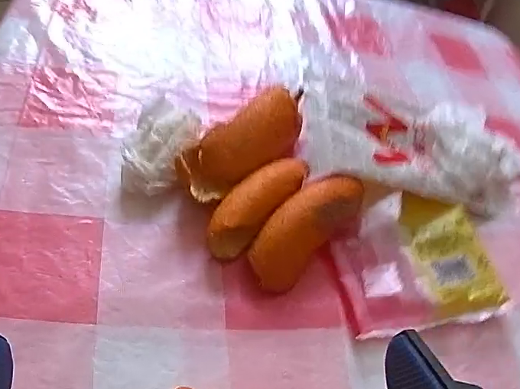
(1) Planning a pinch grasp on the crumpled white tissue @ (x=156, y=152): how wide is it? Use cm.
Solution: I'd say 3.0 cm.
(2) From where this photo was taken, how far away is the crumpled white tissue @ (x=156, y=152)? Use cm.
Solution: Close to 23.4 cm.
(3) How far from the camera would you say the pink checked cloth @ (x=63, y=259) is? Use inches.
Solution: I'd estimate 8.1 in.
